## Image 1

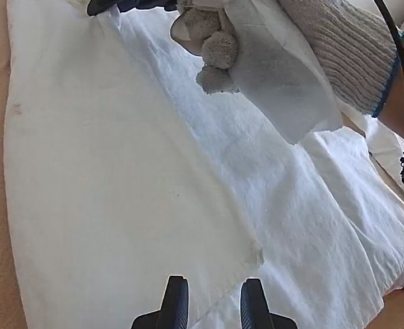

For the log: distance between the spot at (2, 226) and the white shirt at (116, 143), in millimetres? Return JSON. {"answer_mm": 79}
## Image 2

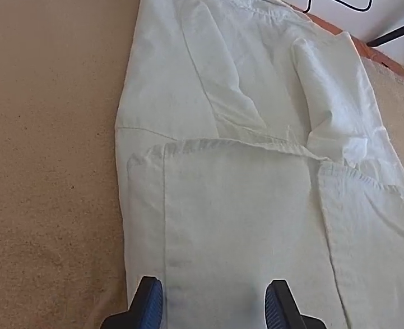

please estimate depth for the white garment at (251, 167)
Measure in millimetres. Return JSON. {"answer_mm": 175}
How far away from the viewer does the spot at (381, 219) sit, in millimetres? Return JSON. {"answer_mm": 200}
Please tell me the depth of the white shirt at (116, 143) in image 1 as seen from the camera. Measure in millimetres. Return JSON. {"answer_mm": 191}
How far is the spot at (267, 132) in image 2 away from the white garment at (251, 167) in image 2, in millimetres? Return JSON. {"answer_mm": 70}
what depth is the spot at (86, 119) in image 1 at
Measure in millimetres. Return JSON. {"answer_mm": 200}
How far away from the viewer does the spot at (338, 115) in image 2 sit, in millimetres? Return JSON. {"answer_mm": 257}
